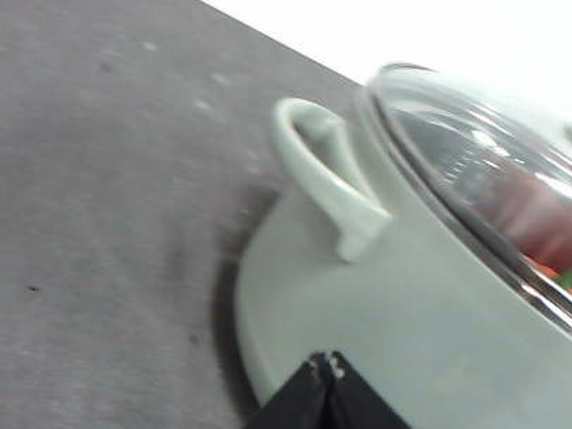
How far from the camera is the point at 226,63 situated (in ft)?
2.030

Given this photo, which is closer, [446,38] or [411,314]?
[411,314]

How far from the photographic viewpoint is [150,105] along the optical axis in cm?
47.0

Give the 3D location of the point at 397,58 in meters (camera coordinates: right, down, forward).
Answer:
(0.138, -0.193, 0.792)

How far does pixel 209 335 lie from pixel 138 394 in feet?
0.182

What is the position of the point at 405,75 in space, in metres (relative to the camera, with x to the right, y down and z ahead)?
(0.059, -0.068, 0.312)

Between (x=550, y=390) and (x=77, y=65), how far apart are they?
38.5 centimetres

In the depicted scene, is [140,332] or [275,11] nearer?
[140,332]

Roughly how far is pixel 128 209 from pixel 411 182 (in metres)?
0.192

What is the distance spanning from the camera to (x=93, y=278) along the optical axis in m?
0.304

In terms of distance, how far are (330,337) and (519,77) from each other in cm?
68.8

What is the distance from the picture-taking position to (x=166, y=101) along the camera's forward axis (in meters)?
0.488

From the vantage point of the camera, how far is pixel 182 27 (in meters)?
0.633

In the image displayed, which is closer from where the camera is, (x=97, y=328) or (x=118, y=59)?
(x=97, y=328)

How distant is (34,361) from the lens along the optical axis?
254 mm

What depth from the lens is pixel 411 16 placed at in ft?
2.501

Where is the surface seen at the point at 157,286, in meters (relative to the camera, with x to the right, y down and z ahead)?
(-0.064, 0.036, 0.322)

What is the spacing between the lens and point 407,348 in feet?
0.708

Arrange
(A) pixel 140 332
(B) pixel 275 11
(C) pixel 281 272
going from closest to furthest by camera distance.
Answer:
(C) pixel 281 272 → (A) pixel 140 332 → (B) pixel 275 11

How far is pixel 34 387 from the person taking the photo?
24.4cm

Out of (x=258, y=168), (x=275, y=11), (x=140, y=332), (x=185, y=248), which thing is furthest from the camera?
(x=275, y=11)

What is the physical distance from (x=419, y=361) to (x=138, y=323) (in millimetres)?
141

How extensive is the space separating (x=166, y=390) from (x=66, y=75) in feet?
0.841
